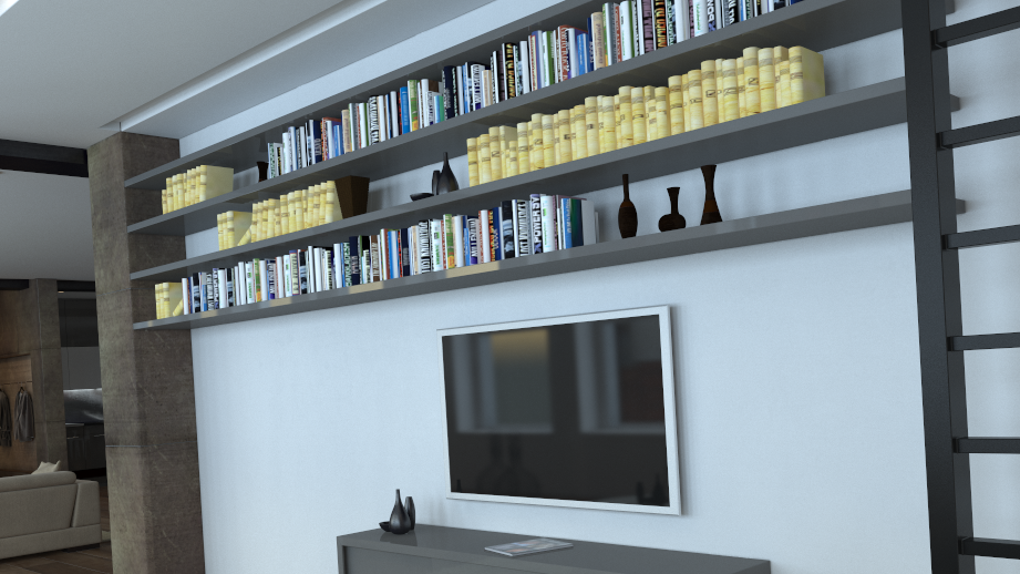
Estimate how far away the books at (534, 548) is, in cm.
408.2
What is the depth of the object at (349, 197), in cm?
476.2
